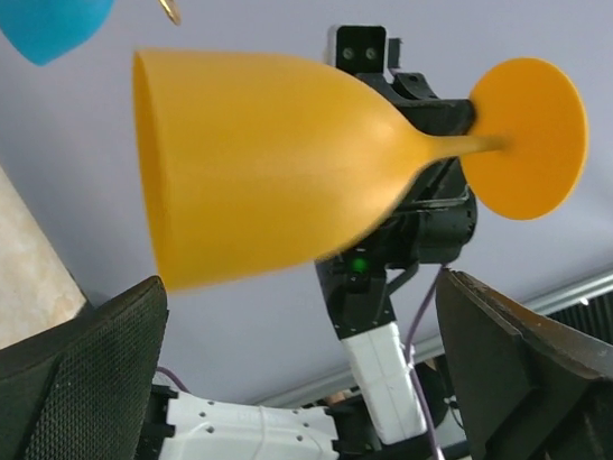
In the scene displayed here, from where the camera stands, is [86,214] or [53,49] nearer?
[53,49]

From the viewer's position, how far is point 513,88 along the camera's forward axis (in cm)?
22.4

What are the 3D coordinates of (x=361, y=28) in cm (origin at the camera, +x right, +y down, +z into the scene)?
(4.1, -15.0, 35.7)

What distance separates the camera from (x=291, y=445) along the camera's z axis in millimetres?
532

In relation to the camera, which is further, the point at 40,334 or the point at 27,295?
the point at 27,295

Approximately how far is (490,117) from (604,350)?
17.3 centimetres

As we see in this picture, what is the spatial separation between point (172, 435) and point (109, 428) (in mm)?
432

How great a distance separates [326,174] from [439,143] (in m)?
0.070

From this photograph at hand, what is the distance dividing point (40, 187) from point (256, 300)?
383 mm

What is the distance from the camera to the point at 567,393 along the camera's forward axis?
77mm

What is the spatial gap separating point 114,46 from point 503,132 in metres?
0.622

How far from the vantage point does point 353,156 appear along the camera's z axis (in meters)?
0.170

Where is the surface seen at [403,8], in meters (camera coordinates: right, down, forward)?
(0.138, -0.314, 0.676)

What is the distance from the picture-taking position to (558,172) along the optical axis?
21.2cm

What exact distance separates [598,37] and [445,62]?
227 millimetres

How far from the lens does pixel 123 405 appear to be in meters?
0.112

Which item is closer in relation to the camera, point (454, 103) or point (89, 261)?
point (454, 103)

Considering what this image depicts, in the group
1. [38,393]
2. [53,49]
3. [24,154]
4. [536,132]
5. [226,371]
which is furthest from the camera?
[226,371]

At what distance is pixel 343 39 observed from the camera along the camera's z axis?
35.6 centimetres

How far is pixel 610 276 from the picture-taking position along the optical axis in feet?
2.707

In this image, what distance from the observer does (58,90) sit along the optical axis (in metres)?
0.697

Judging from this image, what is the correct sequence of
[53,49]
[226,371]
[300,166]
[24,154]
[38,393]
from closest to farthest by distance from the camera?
[38,393]
[300,166]
[53,49]
[24,154]
[226,371]

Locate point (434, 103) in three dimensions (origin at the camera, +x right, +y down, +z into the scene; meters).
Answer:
(0.070, -0.069, 0.264)
